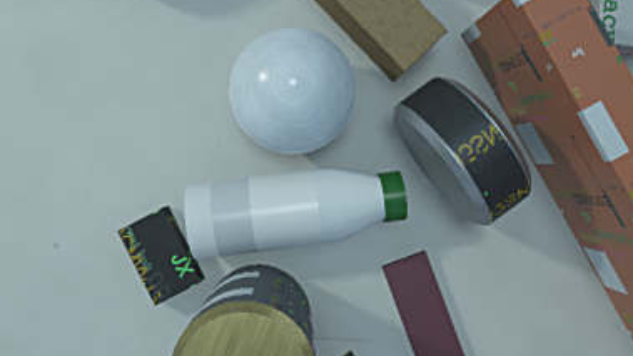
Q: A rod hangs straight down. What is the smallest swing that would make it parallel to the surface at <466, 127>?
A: Roughly 73°.
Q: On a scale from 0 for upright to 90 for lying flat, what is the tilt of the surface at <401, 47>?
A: Roughly 90°.
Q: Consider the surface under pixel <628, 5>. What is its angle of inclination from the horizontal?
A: Roughly 0°.
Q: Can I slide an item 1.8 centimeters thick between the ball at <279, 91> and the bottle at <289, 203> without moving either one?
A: No.
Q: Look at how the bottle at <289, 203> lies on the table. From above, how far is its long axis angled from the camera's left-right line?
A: Roughly 7°.
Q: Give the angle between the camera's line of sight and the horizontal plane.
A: Roughly 88°.
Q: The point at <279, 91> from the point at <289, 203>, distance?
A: Roughly 6.6 centimeters.
